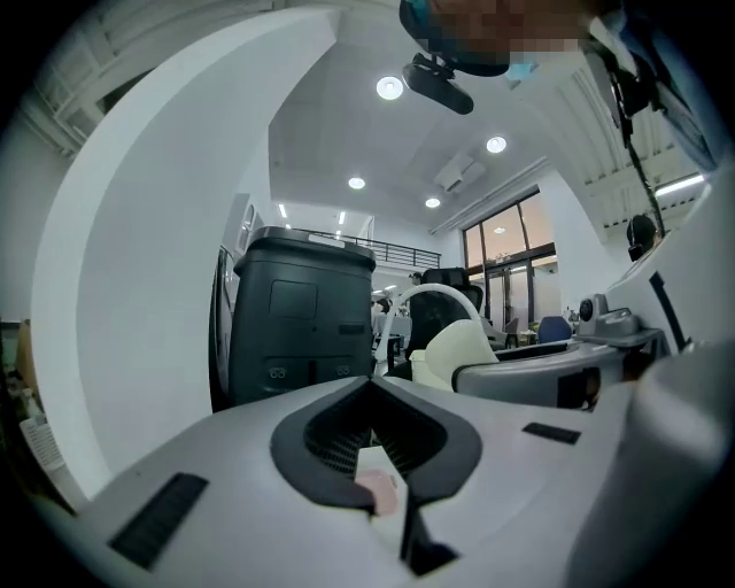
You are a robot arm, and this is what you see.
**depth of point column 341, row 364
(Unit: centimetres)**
60.3 cm

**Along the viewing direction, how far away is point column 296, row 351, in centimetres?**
53.0 cm

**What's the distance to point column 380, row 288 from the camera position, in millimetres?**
6049 mm

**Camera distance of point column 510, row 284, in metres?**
4.278 m

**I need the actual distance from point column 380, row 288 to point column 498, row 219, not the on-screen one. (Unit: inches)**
184.1 in

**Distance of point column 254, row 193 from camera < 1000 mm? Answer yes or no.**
no

